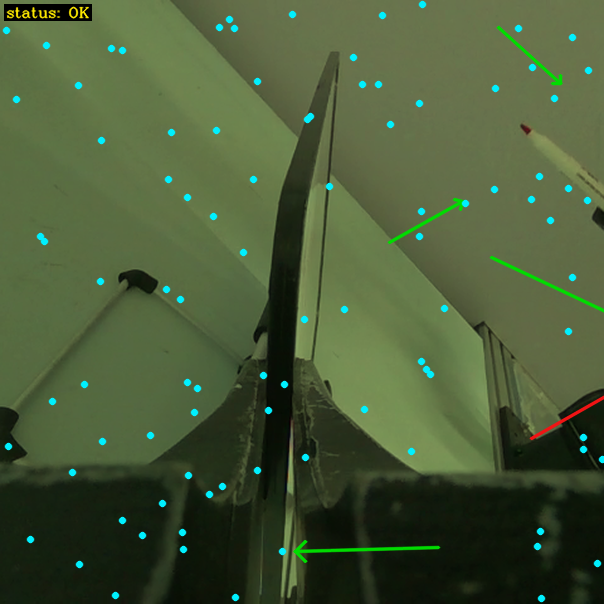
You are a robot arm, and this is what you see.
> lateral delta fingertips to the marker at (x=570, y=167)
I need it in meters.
About 0.167 m to the right, I think.
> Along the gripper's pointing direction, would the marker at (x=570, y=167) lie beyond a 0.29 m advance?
no
